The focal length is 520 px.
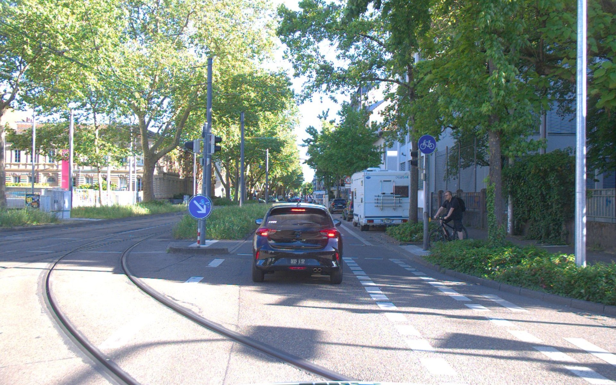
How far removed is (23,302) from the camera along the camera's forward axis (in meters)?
7.53

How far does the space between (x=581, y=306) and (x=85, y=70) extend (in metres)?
22.4

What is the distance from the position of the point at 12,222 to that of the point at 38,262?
12.4 meters

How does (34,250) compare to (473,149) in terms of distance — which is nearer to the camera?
(34,250)

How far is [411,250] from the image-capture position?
1716cm

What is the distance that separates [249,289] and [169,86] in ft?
110

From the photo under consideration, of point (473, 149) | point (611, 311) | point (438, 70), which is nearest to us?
point (611, 311)

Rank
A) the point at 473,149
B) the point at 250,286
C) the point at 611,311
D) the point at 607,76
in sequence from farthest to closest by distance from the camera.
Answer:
1. the point at 473,149
2. the point at 607,76
3. the point at 250,286
4. the point at 611,311

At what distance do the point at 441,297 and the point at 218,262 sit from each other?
19.4ft

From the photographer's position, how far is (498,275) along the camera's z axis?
1024 cm

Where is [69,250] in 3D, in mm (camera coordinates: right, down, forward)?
(-7144, 1690, 15176)

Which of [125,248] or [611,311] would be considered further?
[125,248]

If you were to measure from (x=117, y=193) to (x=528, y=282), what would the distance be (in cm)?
7030

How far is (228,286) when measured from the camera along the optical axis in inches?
360

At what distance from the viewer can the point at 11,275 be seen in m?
10.1

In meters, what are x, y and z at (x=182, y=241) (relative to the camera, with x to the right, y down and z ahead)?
(-4.54, 1.73, 17.97)

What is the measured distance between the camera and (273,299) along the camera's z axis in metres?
8.05

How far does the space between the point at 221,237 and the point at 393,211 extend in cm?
921

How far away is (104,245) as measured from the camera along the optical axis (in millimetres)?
16616

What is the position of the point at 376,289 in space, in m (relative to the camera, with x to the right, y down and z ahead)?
(1.14, 1.71, 9.29)

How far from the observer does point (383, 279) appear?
10.5 metres

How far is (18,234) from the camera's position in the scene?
2089 cm
